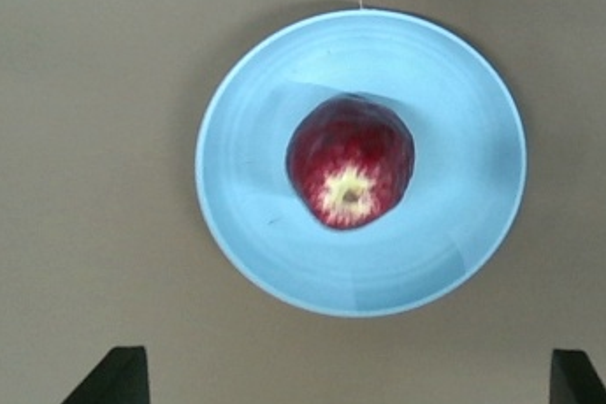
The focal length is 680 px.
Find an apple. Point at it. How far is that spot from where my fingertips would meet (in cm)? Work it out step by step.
Where the fingertips would meet: at (349, 389), depth ≈ 16.4 cm
Apple: at (352, 158), depth ≈ 33.9 cm
Forward = object depth − fingertip depth = 33.9 − 16.4 = 17.5 cm
Right of the fingertips ≈ -0.9 cm
Down from the fingertips ≈ -4.9 cm
Total distance = √(forward² + right² + down²) = √(17.5² + (-0.9)² + (-4.9)²) = 18.2 cm
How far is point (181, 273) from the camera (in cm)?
45.0
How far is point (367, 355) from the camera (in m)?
0.49
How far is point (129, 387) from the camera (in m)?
0.14
